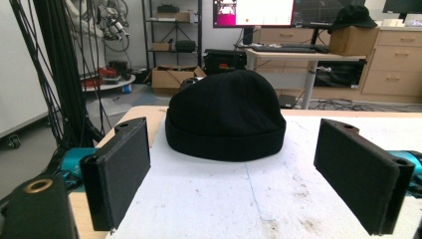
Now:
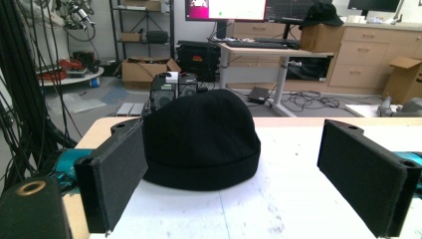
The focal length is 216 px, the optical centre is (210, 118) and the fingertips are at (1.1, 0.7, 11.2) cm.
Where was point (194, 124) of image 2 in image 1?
[222, 96]
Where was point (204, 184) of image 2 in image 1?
[231, 153]
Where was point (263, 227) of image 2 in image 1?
[287, 192]
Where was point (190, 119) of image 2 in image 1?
[218, 92]
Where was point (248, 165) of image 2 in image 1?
[273, 139]
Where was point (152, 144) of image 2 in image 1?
[183, 115]
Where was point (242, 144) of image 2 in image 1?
[267, 119]
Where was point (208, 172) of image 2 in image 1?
[234, 141]
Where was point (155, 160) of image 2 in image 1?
[184, 129]
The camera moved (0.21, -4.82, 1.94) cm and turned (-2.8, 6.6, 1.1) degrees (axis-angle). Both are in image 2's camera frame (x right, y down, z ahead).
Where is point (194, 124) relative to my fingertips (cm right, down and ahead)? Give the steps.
In image 1: (222, 96)
Lens distortion: small
With the camera's turn undone = (222, 96) rotated by (2.8, -6.6, -1.1) degrees = (197, 85)
Parallax in y = 85 - 124 = -39 px
Pixels from centre = 85 - 118 = -33 px
Depth = (focal length * move down - pixels from centre * move ahead) / parallax = (216 * (-4.82) - (-33) * 1.94) / (-39) = (-1041.12 - (-64.02)) / (-39) = -977.1 / (-39) = 25.1 cm
Right of the camera = (x - centre x) * depth / focal length = (194 - 210) * 25.1 / 216 = -1.9 cm
Down from the camera = (y - centre y) * depth / focal length = (124 - 118) * 25.1 / 216 = 0.7 cm
Offset = (right, down, depth) - fingertips = (-1.9, 0.7, 25.1) - (1.1, 0.7, 11.2) = (-3.0, 0.0, 13.9) cm
Would closing now pinch that exact spot? no
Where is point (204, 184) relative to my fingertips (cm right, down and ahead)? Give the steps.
In image 1: (231, 153)
Lens distortion: small
With the camera's turn undone = (231, 153) rotated by (2.8, -6.6, -1.1) degrees = (207, 142)
Parallax in y = 142 - 184 = -42 px
Pixels from centre = 142 - 118 = 24 px
Depth = (focal length * move down - pixels from centre * move ahead) / parallax = (216 * (-4.82) - 24 * 1.94) / (-42) = (-1041.12 - 46.56) / (-42) = -1087.68 / (-42) = 25.9 cm
Right of the camera = (x - centre x) * depth / focal length = (204 - 210) * 25.9 / 216 = -0.7 cm
Down from the camera = (y - centre y) * depth / focal length = (184 - 118) * 25.9 / 216 = 7.9 cm
Offset = (right, down, depth) - fingertips = (-0.7, 7.9, 25.9) - (1.1, 0.7, 11.2) = (-1.8, 7.2, 14.7) cm
Would closing now pinch that exact spot? no
